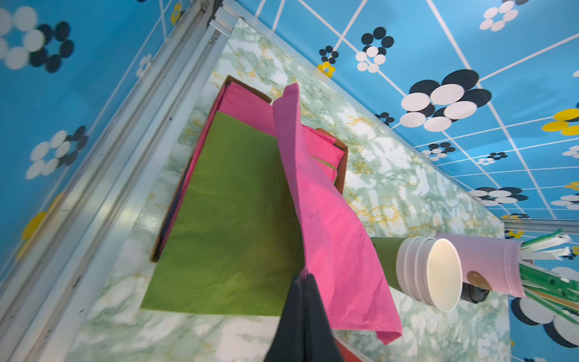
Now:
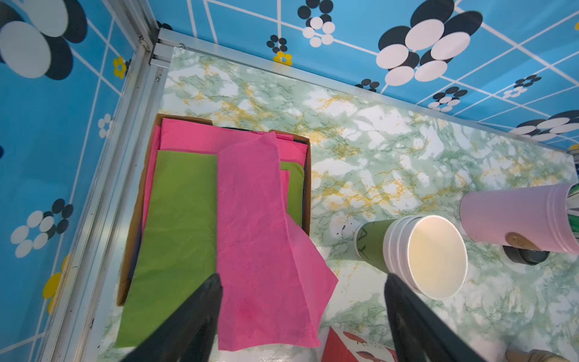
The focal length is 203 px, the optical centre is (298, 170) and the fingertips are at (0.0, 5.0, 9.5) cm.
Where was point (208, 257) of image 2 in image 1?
[248, 231]
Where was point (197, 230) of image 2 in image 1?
[241, 203]
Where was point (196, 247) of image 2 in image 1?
[238, 219]
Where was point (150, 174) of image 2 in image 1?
[205, 131]
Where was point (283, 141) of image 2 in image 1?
[325, 142]
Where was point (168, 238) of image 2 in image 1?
[211, 202]
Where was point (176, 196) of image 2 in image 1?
[225, 163]
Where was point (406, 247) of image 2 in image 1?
[426, 261]
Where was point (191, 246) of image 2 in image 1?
[233, 216]
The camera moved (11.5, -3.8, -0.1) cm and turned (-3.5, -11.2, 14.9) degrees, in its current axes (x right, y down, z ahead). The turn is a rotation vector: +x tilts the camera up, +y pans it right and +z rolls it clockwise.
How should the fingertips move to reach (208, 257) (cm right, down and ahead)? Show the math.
In image 1: (248, 231)
Lens distortion: small
With the camera's turn undone = (248, 231) rotated by (3.5, 11.2, -14.9) degrees = (304, 222)
Disparity in x = 304 - 208 = 96 px
Pixels from centre = 304 - 298 = 6 px
Depth = (focal length * move right - pixels from centre * move ahead) / disparity = (203 * 11.5 - 6 * (-0.1)) / 96 = (2334.5 - (-0.6)) / 96 = 2335.1 / 96 = 24.3 cm
Right of the camera ~ -10.9 cm
Down from the camera ~ 9.8 cm
Offset = (right, down, depth) - fingertips = (-10.9, 9.8, 24.3) - (0.0, 5.0, 9.5) = (-10.9, 4.8, 14.8) cm
Would the fingertips close on that exact spot? no
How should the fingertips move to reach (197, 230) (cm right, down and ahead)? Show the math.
In image 1: (241, 203)
Lens distortion: small
With the camera's turn undone = (241, 203) rotated by (3.5, 11.2, -14.9) degrees = (290, 198)
Disparity in x = 290 - 197 = 93 px
Pixels from centre = 290 - 298 = -8 px
Depth = (focal length * move right - pixels from centre * move ahead) / disparity = (203 * 11.5 - (-8) * (-0.1)) / 93 = (2334.5 - 0.8) / 93 = 2333.7 / 93 = 25.1 cm
Right of the camera ~ -12.6 cm
Down from the camera ~ 7.1 cm
Offset = (right, down, depth) - fingertips = (-12.6, 7.1, 25.1) - (0.0, 5.0, 9.5) = (-12.6, 2.1, 15.6) cm
Would the fingertips close on that exact spot? no
